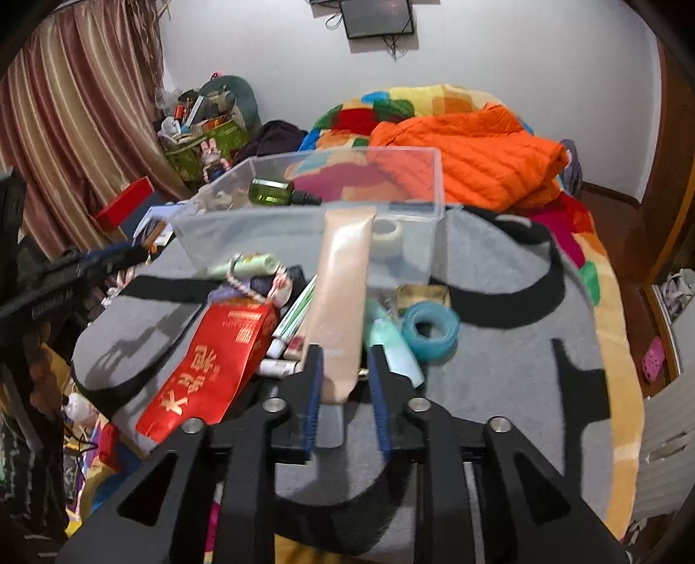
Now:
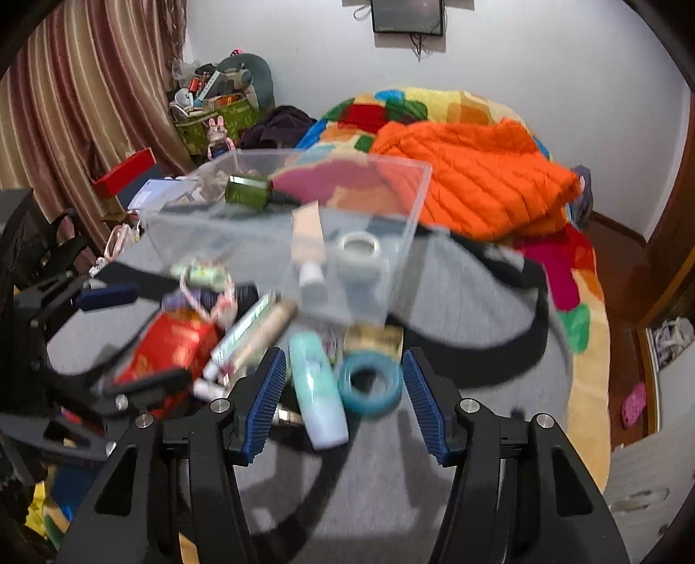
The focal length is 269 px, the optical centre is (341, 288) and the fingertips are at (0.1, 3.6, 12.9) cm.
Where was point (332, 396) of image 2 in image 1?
[400, 344]
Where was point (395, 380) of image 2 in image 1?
[451, 322]
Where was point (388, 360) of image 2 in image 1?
[443, 308]
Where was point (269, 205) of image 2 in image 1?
[290, 204]
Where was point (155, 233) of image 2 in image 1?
[185, 239]
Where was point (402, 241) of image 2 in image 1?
[434, 212]
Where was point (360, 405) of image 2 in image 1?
[427, 348]
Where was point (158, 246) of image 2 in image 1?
[189, 252]
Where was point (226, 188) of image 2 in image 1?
[249, 190]
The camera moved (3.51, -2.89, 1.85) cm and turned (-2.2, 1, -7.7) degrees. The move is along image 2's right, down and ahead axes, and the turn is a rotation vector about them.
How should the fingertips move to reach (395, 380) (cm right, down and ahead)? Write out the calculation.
In image 1: (451, 322)
Lens distortion: small
With the camera's turn undone = (451, 322) rotated by (2.2, -1, 7.7) degrees = (440, 325)
Shift in y = 325 - 380 = -55 px
Pixels from centre = 325 - 288 = 37 px
Depth = (focal length * move down - pixels from centre * move ahead) / shift = (269 * (-2.89) - 37 * 1.85) / (-55) = (-777.41 - 68.45) / (-55) = -845.86 / (-55) = 15.4 cm
Right of the camera ≈ 3.2 cm
Down from the camera ≈ 5.6 cm
From the fingertips = (right, down, depth) - fingertips = (3.2, 5.6, 15.4) - (0.1, 3.6, 12.9) = (3.1, 2.0, 2.5) cm
Is that point where the fingertips would close? no
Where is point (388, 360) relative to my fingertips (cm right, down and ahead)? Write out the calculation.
In image 1: (443, 308)
Lens distortion: small
With the camera's turn undone = (443, 308) rotated by (2.2, -1, 7.7) degrees = (435, 311)
Shift in y = 311 - 360 = -49 px
Pixels from centre = 311 - 288 = 23 px
Depth = (focal length * move down - pixels from centre * move ahead) / shift = (269 * (-2.89) - 23 * 1.85) / (-49) = (-777.41 - 42.55) / (-49) = -819.96 / (-49) = 16.7 cm
Right of the camera ≈ 3.1 cm
Down from the camera ≈ 4.7 cm
From the fingertips = (right, down, depth) - fingertips = (3.1, 4.7, 16.7) - (0.1, 3.6, 12.9) = (3.0, 1.1, 3.8) cm
Is that point where the fingertips would close? no
